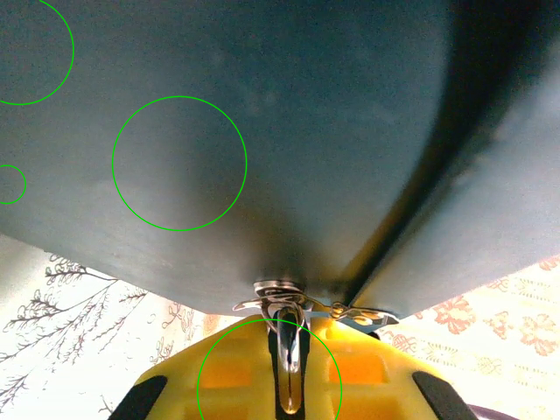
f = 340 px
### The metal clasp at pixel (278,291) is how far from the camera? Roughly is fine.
around 80 mm

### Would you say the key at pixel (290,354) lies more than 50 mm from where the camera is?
yes

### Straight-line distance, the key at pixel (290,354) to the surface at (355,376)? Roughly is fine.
around 16 mm

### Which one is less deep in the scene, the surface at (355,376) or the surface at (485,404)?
the surface at (355,376)

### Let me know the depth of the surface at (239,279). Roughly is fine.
around 82 mm

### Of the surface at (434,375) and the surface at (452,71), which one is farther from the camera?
the surface at (434,375)

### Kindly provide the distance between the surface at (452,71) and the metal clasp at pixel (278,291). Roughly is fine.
around 61 mm

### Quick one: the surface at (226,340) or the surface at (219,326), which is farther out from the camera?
the surface at (219,326)

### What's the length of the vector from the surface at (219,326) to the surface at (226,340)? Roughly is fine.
around 188 mm

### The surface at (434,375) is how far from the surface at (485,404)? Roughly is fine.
around 621 mm

